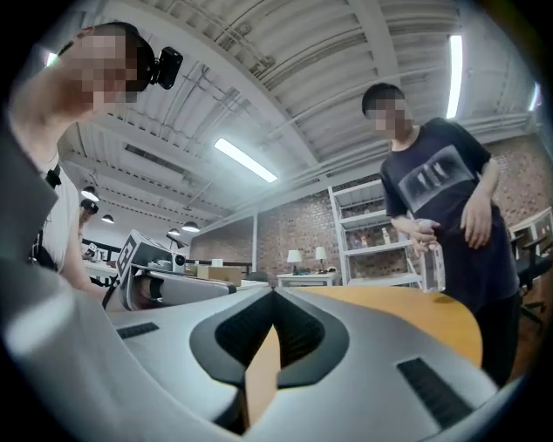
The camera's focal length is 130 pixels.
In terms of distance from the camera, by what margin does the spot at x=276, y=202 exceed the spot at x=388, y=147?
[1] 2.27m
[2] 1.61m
[2]
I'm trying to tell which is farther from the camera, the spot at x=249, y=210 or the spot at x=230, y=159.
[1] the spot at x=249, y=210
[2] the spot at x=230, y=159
[1]
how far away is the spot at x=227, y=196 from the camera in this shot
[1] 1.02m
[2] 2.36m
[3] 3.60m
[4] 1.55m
[3]
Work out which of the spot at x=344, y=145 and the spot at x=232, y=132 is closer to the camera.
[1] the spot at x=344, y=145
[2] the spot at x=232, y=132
[2]
